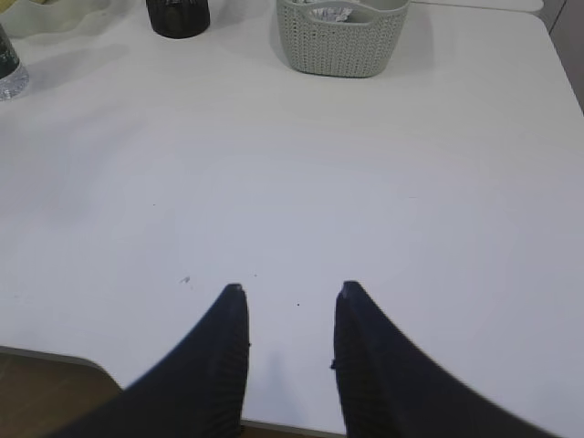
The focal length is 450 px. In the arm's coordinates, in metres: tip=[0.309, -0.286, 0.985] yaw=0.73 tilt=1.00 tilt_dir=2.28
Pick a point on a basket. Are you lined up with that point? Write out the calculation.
Basket: pixel (341, 41)
Where the gripper would land if it went straight down: (276, 413)
Offset right in the image ≈ 0.073 m
Offset up in the image ≈ 0.371 m
Image right, in the arm's axes = (cos(yaw), sin(yaw)) = (cos(0.73), sin(0.73)) = (0.745, 0.667)
Image up, in the arm's axes = (-sin(yaw), cos(yaw)) = (-0.667, 0.745)
Move = offset right × image right + offset up × image up = 0.073 × (0.745, 0.667) + 0.371 × (-0.667, 0.745) = (-0.193, 0.325) m
Goal = tip + move = (0.309, -0.286) + (-0.193, 0.325) = (0.116, 0.039) m
Length of the move = √((-0.193)² + 0.325²) = 0.378 m
Lined up (within 0.02 m)? 0.378 ≥ 0.02, so no
